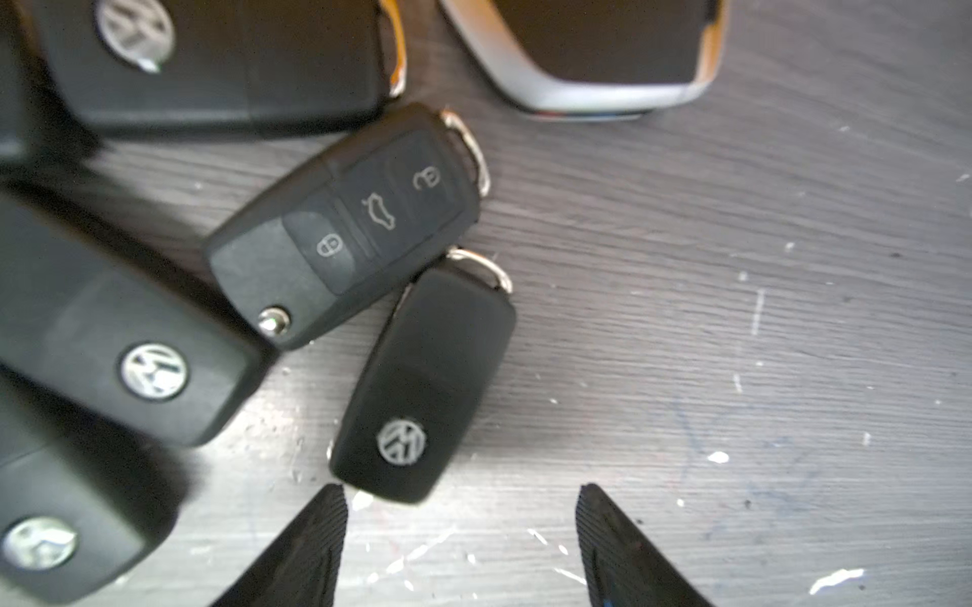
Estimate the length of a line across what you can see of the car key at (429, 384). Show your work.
Actual size: about 3.2 cm
Edges: (370, 356), (478, 408)
Size in the image = sqrt((478 - 370)^2 + (408 - 356)^2) = 120 px
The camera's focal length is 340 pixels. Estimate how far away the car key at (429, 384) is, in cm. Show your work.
Depth = focal length * actual size / size in the image = 340 * 3.2 / 120 = 9.1 cm
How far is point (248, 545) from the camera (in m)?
0.104
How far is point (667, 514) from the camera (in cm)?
13.2
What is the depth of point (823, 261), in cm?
12.4
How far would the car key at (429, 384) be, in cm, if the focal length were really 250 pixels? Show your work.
Depth = focal length * actual size / size in the image = 250 * 3.2 / 120 = 6.7 cm
